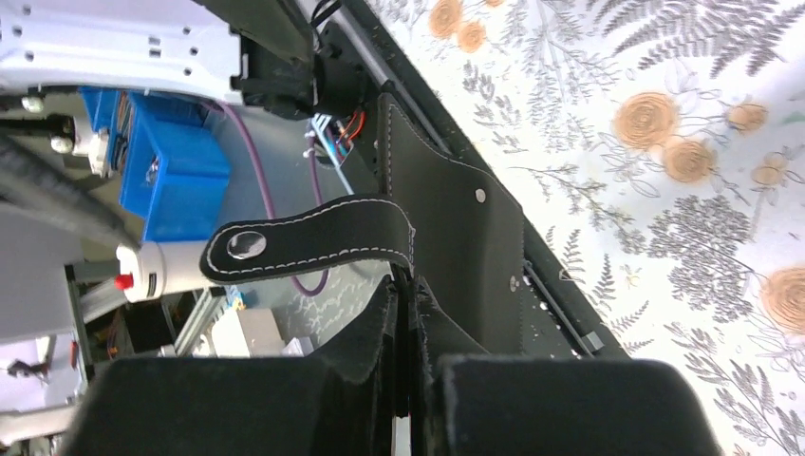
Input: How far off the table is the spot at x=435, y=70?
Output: It's 0.0 centimetres up.
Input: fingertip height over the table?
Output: The tips are 22.6 centimetres up.
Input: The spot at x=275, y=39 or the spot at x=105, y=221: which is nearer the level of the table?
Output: It's the spot at x=275, y=39.
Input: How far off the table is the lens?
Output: It's 33.6 centimetres up.
